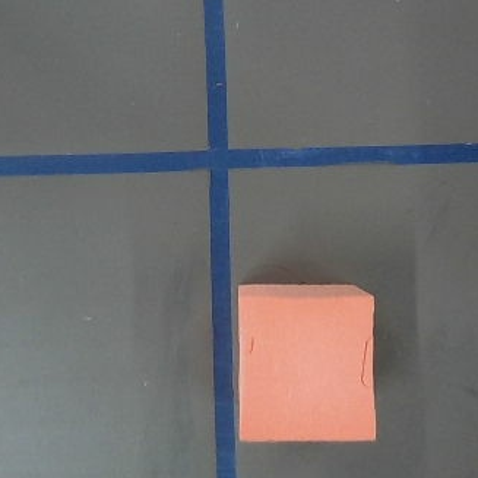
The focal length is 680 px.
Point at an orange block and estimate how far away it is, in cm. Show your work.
Location: (304, 364)
Edges: (239, 363), (373, 363)
Size in the image = 373 − 239 = 134 px
Real size ≈ 5.7 cm
Distance = focal length × real size ÷ size in the image = 680 × 5.7 ÷ 134 = 28.9 cm
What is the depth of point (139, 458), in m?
0.346
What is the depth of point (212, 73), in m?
0.340
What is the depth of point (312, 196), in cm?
34.4
